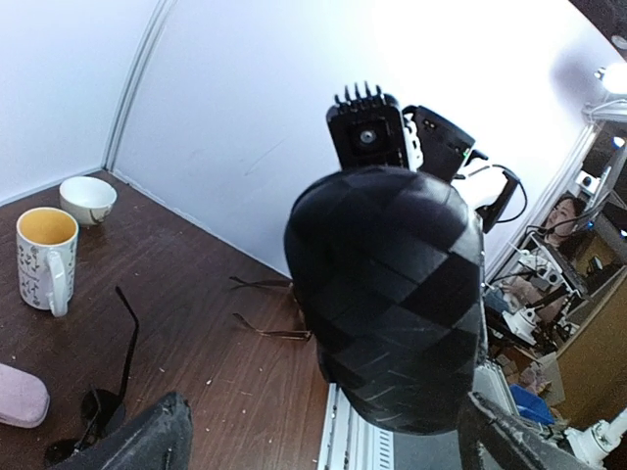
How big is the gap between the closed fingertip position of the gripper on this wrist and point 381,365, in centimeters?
2.6

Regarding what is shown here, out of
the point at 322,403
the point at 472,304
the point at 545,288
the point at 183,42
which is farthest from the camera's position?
the point at 545,288

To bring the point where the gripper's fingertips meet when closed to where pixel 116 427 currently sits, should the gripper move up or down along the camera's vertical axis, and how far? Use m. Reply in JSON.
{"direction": "down", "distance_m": 0.155}

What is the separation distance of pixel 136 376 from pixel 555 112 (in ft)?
3.103

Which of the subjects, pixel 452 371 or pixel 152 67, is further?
pixel 152 67

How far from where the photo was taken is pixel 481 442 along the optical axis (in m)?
0.076

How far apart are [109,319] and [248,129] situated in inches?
19.77

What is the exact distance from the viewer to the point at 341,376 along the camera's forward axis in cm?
12.3

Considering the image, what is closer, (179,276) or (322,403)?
(322,403)

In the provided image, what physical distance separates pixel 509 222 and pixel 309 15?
2.152ft

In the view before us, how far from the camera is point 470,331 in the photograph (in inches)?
3.58

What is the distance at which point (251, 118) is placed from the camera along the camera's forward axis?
0.701 metres

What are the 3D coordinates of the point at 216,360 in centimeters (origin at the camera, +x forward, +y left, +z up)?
(45.9, 15.9, -17.4)

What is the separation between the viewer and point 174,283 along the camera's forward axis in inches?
21.58

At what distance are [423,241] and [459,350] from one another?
43 millimetres

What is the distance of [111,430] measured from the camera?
27.9cm

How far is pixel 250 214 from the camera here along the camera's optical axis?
0.783 metres

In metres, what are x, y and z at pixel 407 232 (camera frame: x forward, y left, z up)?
(0.078, -0.020, 0.003)

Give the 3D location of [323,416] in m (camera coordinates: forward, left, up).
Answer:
(0.467, -0.003, -0.267)

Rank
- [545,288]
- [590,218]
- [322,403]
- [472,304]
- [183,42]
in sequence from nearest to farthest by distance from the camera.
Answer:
[472,304] → [322,403] → [590,218] → [183,42] → [545,288]

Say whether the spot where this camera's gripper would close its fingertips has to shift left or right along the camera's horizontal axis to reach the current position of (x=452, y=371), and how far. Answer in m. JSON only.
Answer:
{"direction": "right", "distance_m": 0.044}

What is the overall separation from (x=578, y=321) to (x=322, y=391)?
10.036 ft

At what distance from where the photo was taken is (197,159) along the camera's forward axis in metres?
0.752

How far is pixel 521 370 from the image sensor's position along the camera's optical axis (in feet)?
7.632

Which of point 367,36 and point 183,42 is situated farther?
point 183,42

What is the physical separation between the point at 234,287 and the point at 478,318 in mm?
585

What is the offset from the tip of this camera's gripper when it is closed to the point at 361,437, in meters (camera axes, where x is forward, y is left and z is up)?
(0.368, -0.063, -0.252)
